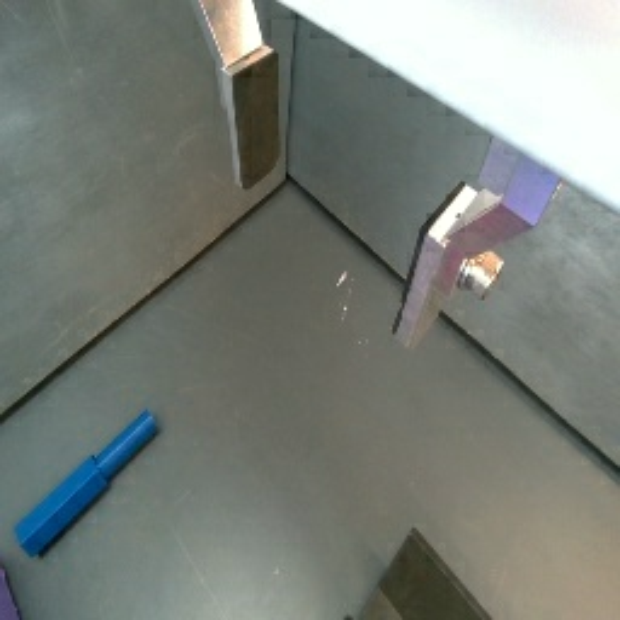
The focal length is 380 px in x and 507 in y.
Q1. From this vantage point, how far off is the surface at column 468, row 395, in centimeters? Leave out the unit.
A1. 31.9

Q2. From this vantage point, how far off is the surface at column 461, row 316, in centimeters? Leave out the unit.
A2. 34.3

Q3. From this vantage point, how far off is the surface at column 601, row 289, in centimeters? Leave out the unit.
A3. 29.0

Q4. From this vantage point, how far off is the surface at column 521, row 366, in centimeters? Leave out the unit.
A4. 31.8

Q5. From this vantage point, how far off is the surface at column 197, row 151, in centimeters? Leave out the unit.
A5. 37.7

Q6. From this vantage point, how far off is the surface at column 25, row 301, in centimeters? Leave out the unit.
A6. 30.7

